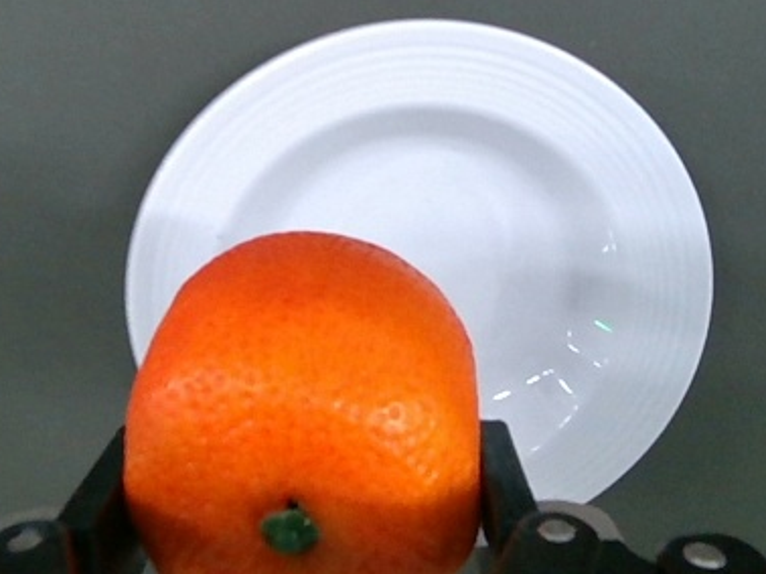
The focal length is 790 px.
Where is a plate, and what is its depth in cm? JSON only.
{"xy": [454, 145], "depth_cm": 29.7}
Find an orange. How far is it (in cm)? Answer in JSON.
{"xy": [302, 420], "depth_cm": 12.0}
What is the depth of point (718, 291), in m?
0.331
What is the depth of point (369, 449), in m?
0.121
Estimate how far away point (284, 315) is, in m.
0.131
